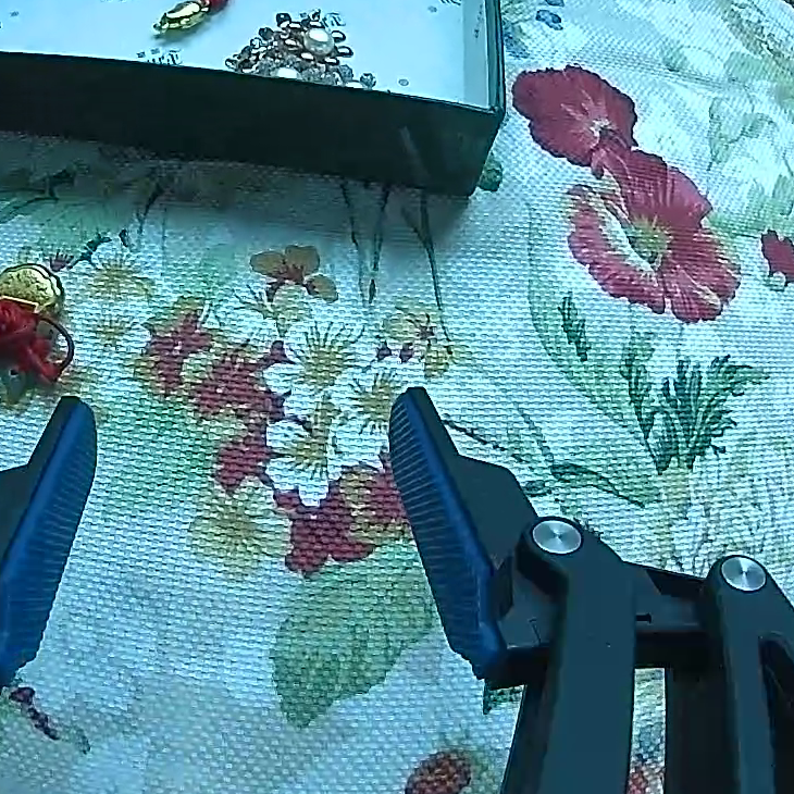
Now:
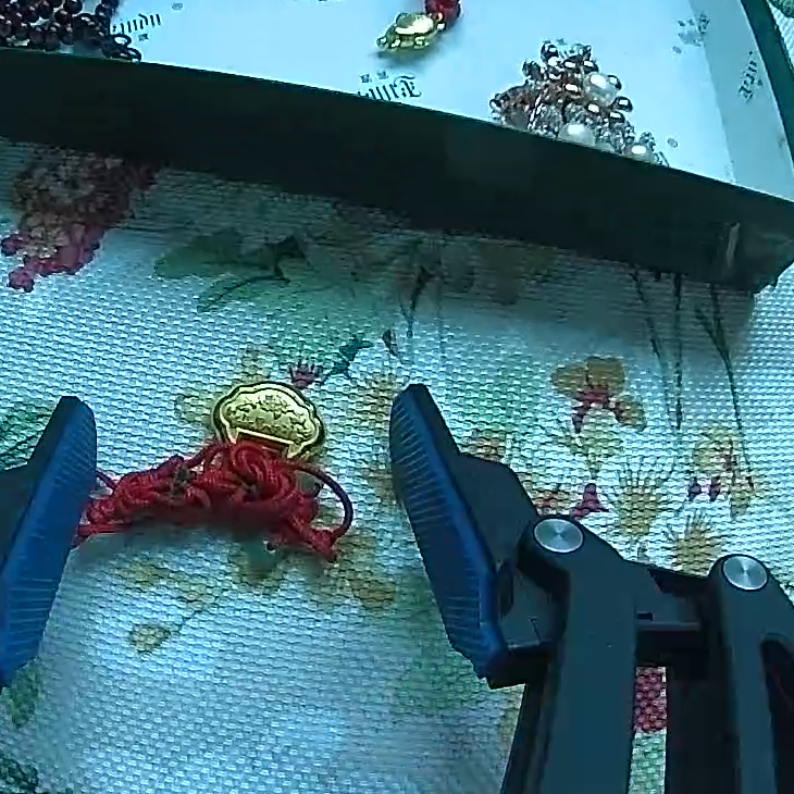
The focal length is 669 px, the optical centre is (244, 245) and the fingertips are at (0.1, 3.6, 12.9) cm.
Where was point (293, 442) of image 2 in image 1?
[37, 303]
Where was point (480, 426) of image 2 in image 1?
[183, 294]
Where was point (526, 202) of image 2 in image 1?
[253, 134]
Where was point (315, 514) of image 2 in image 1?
[47, 351]
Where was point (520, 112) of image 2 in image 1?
[245, 64]
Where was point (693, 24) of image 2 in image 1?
out of view
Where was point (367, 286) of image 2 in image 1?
[114, 200]
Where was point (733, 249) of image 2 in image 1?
[416, 152]
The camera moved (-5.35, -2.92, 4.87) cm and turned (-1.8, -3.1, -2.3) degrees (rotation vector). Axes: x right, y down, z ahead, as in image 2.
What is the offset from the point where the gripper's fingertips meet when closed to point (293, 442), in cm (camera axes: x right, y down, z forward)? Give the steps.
Match in image 1: (37, 303)
Lens distortion: small
Corrected for the turn = (37, 303) rotated by (1.8, 3.1, 2.3) degrees = (75, 274)
Parallax in x = 75 - 293 = -218 px
Pixels from centre = 75 - 244 = -169 px
Depth = (focal length * move right - pixels from centre * move ahead) / parallax = (669 * (-5.35) - (-169) * 4.87) / (-218) = (-3579.15 - (-823.03)) / (-218) = -2756.12 / (-218) = 12.6 cm
Right of the camera ~ 0.9 cm
Down from the camera ~ 3.9 cm
Offset = (right, down, depth) - fingertips = (0.9, 3.9, 12.6) - (0.1, 3.6, 12.9) = (0.8, 0.3, -0.3) cm
Between the fingers? yes
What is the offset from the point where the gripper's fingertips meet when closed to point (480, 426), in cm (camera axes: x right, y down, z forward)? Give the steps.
Match in image 1: (183, 294)
Lens distortion: large, but it mostly cancels out here
Corrected for the turn = (183, 294) rotated by (1.8, 3.1, 2.3) degrees = (218, 271)
Parallax in x = 218 - 480 = -262 px
Pixels from centre = 218 - 244 = -26 px
Depth = (focal length * move right - pixels from centre * move ahead) / parallax = (669 * (-5.35) - (-26) * 4.87) / (-262) = (-3579.15 - (-126.62)) / (-262) = -3452.53 / (-262) = 13.2 cm
Right of the camera ~ 5.0 cm
Down from the camera ~ 3.9 cm
Offset = (right, down, depth) - fingertips = (5.0, 3.9, 13.2) - (0.1, 3.6, 12.9) = (4.9, 0.3, 0.3) cm
Between the fingers? maybe
